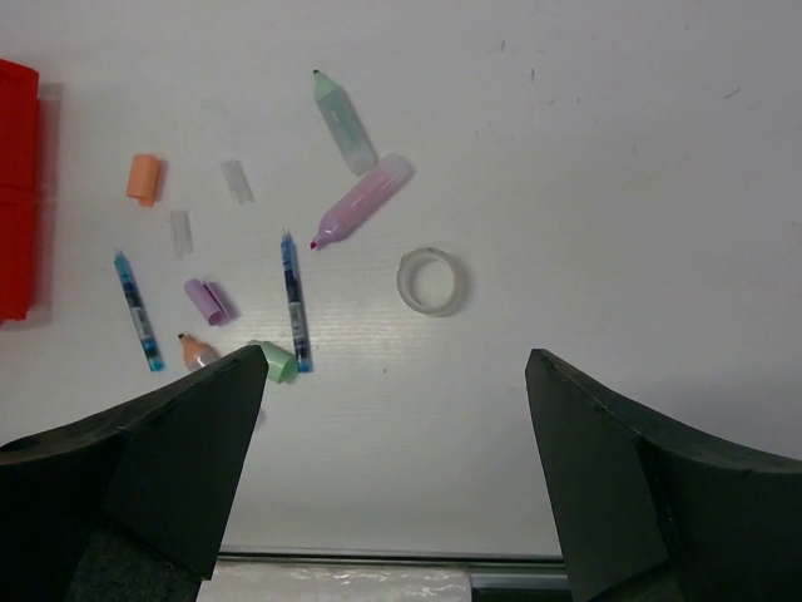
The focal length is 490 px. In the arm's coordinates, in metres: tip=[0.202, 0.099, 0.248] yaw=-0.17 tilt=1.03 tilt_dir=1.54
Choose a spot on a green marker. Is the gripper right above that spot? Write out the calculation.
Green marker: at (340, 121)
Where the gripper would land: (474, 365)
Offset right in the picture ≈ -0.108 m
Offset up in the picture ≈ 0.204 m
Picture right, in the arm's axes = (cos(yaw), sin(yaw)) = (cos(-0.17), sin(-0.17)) = (0.986, -0.169)
Picture up, in the arm's axes = (-sin(yaw), cos(yaw)) = (0.169, 0.986)
Move = offset right * picture right + offset up * picture up = -0.108 * (0.986, -0.169) + 0.204 * (0.169, 0.986) = (-0.072, 0.219) m
Target = tip + move = (0.202, 0.099) + (-0.072, 0.219) = (0.130, 0.318) m
Distance to move = sqrt((-0.072)^2 + 0.219^2) = 0.231 m
Lined up (within 0.02 m)? 0.231 >= 0.02, so no
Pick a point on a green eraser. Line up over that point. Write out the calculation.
Green eraser: at (278, 361)
Where the gripper would land: (474, 365)
Offset right in the picture ≈ -0.154 m
Offset up in the picture ≈ 0.002 m
Picture right, in the arm's axes = (cos(yaw), sin(yaw)) = (cos(-0.17), sin(-0.17)) = (0.986, -0.169)
Picture up, in the arm's axes = (-sin(yaw), cos(yaw)) = (0.169, 0.986)
Move = offset right * picture right + offset up * picture up = -0.154 * (0.986, -0.169) + 0.002 * (0.169, 0.986) = (-0.152, 0.028) m
Target = tip + move = (0.202, 0.099) + (-0.152, 0.028) = (0.050, 0.127) m
Distance to move = sqrt((-0.152)^2 + 0.028^2) = 0.155 m
Lined up before moving (within 0.02 m)? 0.155 >= 0.02, so no
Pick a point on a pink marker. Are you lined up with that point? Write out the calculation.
Pink marker: at (364, 201)
Where the gripper would land: (474, 365)
Offset right in the picture ≈ -0.085 m
Offset up in the picture ≈ 0.131 m
Picture right, in the arm's axes = (cos(yaw), sin(yaw)) = (cos(-0.17), sin(-0.17)) = (0.986, -0.169)
Picture up, in the arm's axes = (-sin(yaw), cos(yaw)) = (0.169, 0.986)
Move = offset right * picture right + offset up * picture up = -0.085 * (0.986, -0.169) + 0.131 * (0.169, 0.986) = (-0.062, 0.144) m
Target = tip + move = (0.202, 0.099) + (-0.062, 0.144) = (0.140, 0.243) m
Distance to move = sqrt((-0.062)^2 + 0.144^2) = 0.157 m
Lined up (within 0.02 m)? 0.157 >= 0.02, so no
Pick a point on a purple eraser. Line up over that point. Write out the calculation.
Purple eraser: at (209, 301)
Where the gripper would land: (474, 365)
Offset right in the picture ≈ -0.216 m
Offset up in the picture ≈ 0.052 m
Picture right, in the arm's axes = (cos(yaw), sin(yaw)) = (cos(-0.17), sin(-0.17)) = (0.986, -0.169)
Picture up, in the arm's axes = (-sin(yaw), cos(yaw)) = (0.169, 0.986)
Move = offset right * picture right + offset up * picture up = -0.216 * (0.986, -0.169) + 0.052 * (0.169, 0.986) = (-0.204, 0.088) m
Target = tip + move = (0.202, 0.099) + (-0.204, 0.088) = (-0.002, 0.187) m
Distance to move = sqrt((-0.204)^2 + 0.088^2) = 0.222 m
Lined up before moving (within 0.02 m)? 0.222 >= 0.02, so no
